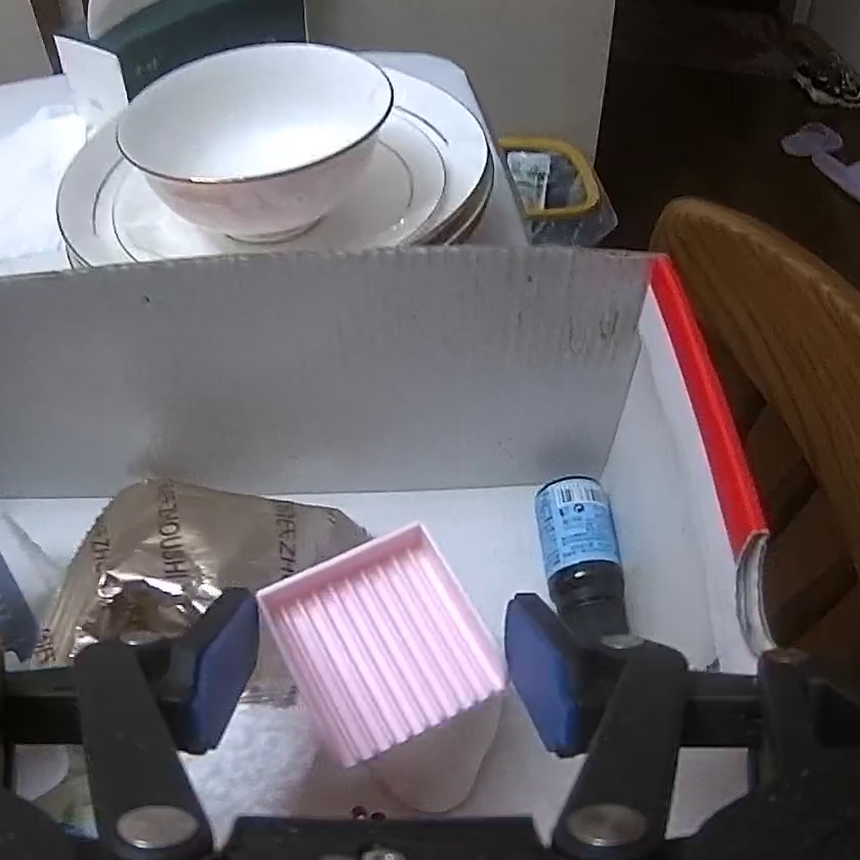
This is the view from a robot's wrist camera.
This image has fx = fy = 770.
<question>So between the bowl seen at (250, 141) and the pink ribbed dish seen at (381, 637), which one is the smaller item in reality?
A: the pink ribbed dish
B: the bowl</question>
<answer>A</answer>
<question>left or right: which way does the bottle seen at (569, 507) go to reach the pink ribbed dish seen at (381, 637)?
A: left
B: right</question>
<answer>A</answer>
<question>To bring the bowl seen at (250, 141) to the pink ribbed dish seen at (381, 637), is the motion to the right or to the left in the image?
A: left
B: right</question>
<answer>B</answer>
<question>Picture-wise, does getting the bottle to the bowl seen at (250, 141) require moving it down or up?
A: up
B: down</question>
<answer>A</answer>
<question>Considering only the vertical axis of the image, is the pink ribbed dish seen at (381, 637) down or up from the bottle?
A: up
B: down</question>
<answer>B</answer>
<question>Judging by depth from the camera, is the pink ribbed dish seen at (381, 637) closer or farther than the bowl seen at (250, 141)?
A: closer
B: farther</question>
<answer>A</answer>
